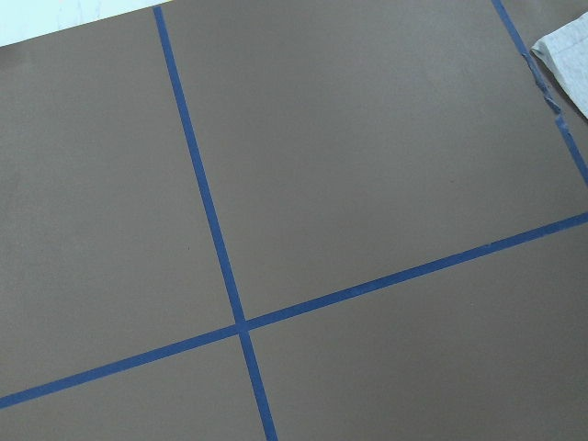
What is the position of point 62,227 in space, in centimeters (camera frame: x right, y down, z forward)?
(-24.8, 0.5, 45.6)

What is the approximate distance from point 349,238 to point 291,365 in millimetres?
141

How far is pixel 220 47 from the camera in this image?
0.510 meters

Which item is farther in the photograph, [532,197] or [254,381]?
[532,197]

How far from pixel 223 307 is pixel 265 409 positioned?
0.106m

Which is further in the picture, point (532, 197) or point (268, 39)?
point (268, 39)

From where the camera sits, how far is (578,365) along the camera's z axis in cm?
41.7

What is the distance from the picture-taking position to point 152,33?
0.515 meters

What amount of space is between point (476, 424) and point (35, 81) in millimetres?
604

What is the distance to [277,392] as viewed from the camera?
41.3 cm

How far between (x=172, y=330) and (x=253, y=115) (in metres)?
0.250

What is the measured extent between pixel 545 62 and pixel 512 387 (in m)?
0.369

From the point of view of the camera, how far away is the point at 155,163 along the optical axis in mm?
473

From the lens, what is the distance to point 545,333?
1.395ft

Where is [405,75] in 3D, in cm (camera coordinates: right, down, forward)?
(13.0, -17.2, 49.8)

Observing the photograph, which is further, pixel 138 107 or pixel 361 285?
pixel 138 107

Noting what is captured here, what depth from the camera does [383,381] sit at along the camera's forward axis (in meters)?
0.415

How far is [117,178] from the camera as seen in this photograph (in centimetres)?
46.9

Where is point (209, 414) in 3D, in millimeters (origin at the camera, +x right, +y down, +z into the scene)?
(-82, 184, 409)

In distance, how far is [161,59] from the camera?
0.506 meters

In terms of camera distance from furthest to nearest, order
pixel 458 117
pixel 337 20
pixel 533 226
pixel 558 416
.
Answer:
1. pixel 337 20
2. pixel 458 117
3. pixel 533 226
4. pixel 558 416

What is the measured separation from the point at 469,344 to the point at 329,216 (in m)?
0.189

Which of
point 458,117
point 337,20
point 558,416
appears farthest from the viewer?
point 337,20
